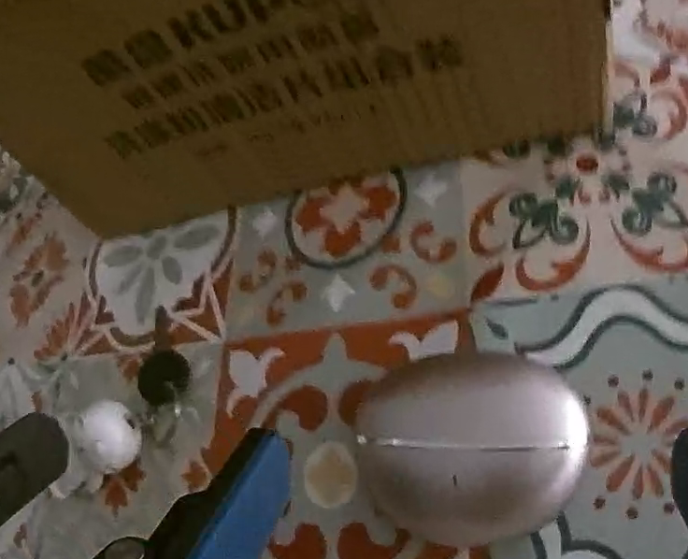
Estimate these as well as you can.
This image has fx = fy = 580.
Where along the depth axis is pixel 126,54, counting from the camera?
164 millimetres.
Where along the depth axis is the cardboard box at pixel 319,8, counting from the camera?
149 millimetres.
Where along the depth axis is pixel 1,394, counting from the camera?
253 millimetres.
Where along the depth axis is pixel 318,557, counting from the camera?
158 millimetres.
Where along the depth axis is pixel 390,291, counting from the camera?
192 millimetres.
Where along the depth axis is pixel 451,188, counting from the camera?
203 millimetres.
